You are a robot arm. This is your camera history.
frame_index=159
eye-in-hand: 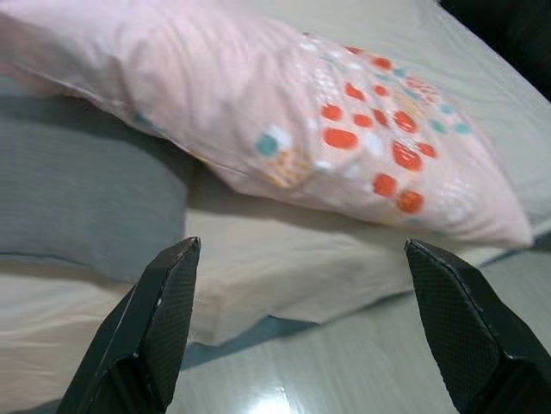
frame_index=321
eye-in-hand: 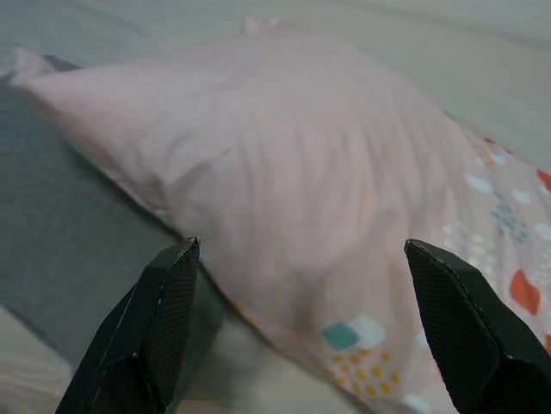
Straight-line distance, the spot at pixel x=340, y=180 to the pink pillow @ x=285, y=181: 3.7 cm.
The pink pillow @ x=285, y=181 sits 20.7 cm from the camera.
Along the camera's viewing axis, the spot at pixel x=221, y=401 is 32.5 cm out.
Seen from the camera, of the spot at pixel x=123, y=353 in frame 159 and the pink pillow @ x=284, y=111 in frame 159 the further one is the pink pillow @ x=284, y=111 in frame 159.
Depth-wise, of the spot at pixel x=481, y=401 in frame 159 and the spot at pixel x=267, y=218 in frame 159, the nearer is the spot at pixel x=481, y=401 in frame 159.
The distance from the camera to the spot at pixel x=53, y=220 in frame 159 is 32.9 cm.
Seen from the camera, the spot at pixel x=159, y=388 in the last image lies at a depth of 7.3 cm.
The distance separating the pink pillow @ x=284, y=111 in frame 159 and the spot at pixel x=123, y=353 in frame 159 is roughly 33.2 cm.
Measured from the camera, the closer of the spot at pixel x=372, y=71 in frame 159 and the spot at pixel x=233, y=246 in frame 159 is the spot at pixel x=233, y=246 in frame 159.
